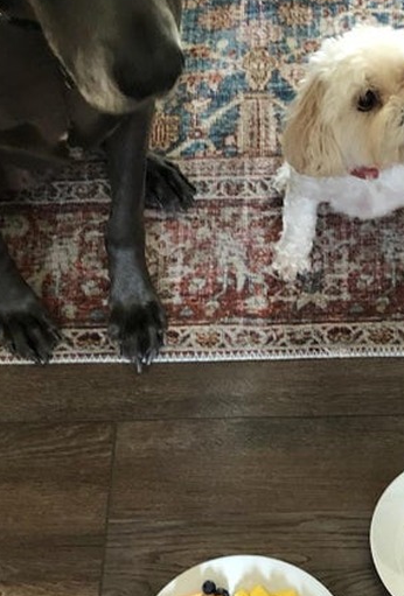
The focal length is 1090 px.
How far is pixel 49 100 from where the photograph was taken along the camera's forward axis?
4.34 feet

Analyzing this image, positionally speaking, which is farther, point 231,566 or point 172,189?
point 172,189

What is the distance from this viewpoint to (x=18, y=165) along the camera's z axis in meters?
1.60

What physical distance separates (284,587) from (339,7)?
105cm

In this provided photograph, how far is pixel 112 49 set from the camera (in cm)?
112

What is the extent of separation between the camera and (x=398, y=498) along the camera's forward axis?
1.38 m

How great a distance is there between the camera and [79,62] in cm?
114

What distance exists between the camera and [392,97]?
1.32m

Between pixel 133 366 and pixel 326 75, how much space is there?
1.68ft

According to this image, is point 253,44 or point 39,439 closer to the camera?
point 39,439

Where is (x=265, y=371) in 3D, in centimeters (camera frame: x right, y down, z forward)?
(9, 11, 156)

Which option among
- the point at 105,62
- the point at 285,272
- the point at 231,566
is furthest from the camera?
the point at 285,272

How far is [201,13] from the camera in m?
1.94

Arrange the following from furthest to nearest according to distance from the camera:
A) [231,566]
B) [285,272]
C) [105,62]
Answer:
[285,272] → [231,566] → [105,62]

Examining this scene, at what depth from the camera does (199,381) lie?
1564 mm

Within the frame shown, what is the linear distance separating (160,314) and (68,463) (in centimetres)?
25

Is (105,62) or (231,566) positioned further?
(231,566)

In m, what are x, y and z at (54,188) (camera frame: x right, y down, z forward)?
(-0.24, -0.18, 1.77)

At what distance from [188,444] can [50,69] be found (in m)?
0.55

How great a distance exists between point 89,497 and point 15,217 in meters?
0.50

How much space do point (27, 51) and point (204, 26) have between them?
71 centimetres

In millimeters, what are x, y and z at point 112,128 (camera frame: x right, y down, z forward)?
(-119, -227, 1465)

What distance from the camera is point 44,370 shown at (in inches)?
63.1
